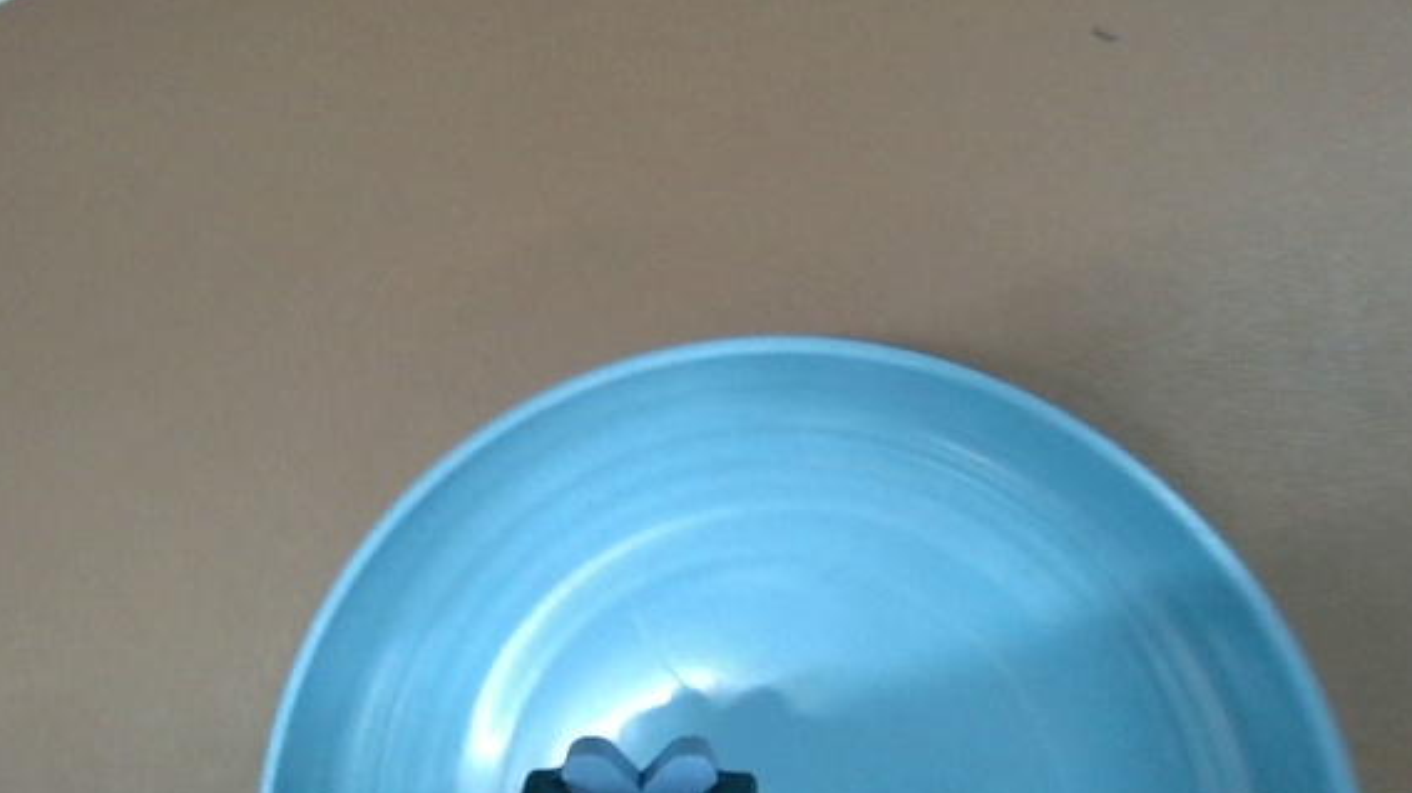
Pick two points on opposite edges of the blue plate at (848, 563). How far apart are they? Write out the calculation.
Physical size ~ 18.4 cm
Edges: (336, 585), (1349, 768)
Size in the image = sqrt((1349 - 336)**2 + (768 - 585)**2) = 1029 px
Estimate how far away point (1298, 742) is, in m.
0.16
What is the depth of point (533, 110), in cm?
21.7
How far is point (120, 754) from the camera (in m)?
0.22
